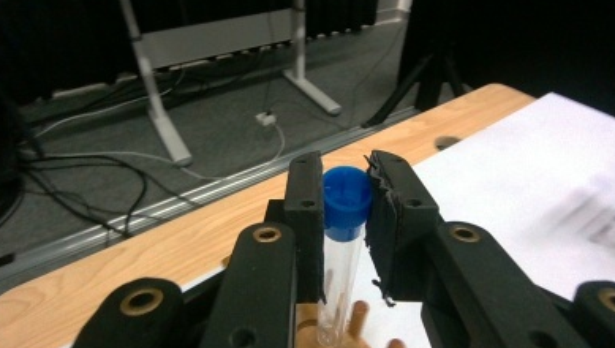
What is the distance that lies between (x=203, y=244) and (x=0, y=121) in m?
1.335

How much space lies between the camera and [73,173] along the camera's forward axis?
1344 millimetres

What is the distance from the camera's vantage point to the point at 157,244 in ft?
1.179

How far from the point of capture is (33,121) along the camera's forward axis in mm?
1607

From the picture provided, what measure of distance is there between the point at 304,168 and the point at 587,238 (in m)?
0.391

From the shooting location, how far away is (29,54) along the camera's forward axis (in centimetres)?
161.0

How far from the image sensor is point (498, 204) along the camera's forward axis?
382mm

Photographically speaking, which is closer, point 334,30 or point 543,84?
point 543,84

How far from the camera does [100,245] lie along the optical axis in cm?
109.6

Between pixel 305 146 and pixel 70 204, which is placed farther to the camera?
pixel 305 146

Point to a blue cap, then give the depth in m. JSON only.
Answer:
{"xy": [347, 201], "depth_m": 0.093}

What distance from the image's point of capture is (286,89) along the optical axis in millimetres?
1859

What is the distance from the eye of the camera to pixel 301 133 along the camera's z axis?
1.559 meters

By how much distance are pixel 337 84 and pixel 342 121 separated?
1.204 feet

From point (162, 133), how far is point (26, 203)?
53.1 cm

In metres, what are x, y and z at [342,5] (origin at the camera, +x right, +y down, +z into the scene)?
(0.238, -1.150, 2.319)

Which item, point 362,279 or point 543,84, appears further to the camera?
point 543,84

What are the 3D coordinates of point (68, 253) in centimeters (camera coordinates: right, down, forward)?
(-74.0, 24.8, 107.1)
